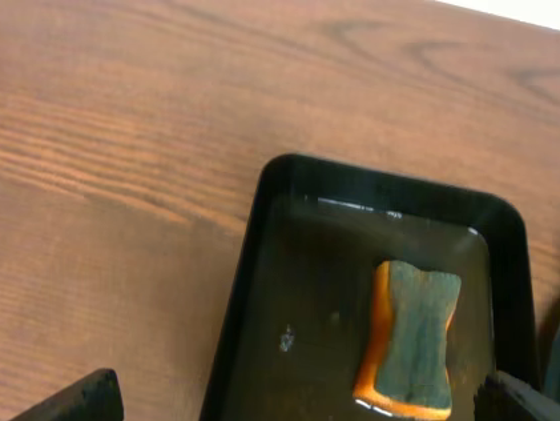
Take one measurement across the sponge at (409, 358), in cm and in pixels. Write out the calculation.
True span ≈ 9.1 cm
Edges: (399, 415), (425, 271)
Span in pixels = √((425 − 399)² + (415 − 271)²) = 146 px
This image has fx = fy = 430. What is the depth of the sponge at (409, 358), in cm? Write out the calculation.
Depth = focal length × true span ÷ span in pixels = 430 × 9.1 ÷ 146 = 26.8 cm
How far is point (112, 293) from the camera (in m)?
0.281
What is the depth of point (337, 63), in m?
0.412
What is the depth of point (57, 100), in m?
0.349
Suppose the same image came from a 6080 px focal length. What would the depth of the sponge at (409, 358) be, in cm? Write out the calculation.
Depth = focal length × true span ÷ span in pixels = 6080 × 9.1 ÷ 146 = 379.0 cm
